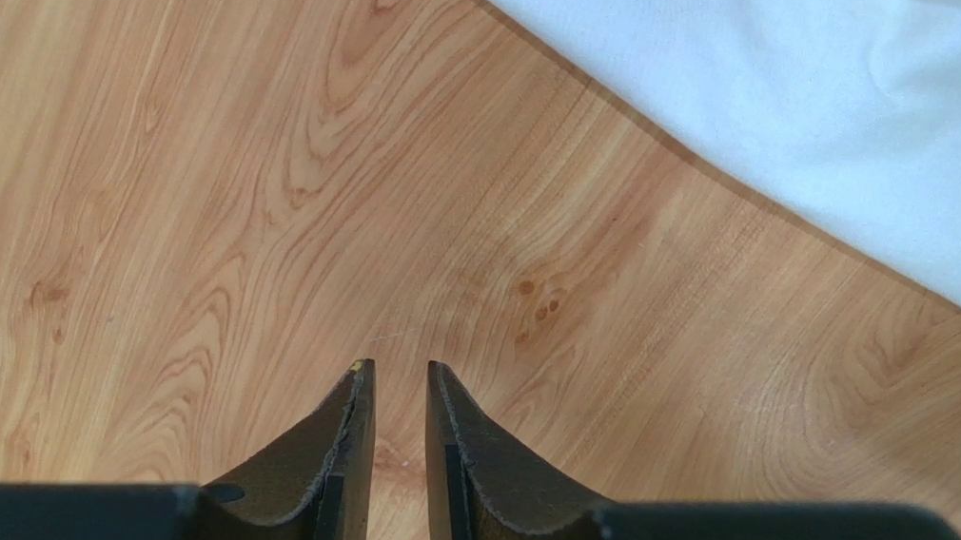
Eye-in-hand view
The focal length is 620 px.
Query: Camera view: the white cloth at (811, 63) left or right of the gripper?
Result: To reach the white cloth at (811, 63), the hand has to go right.
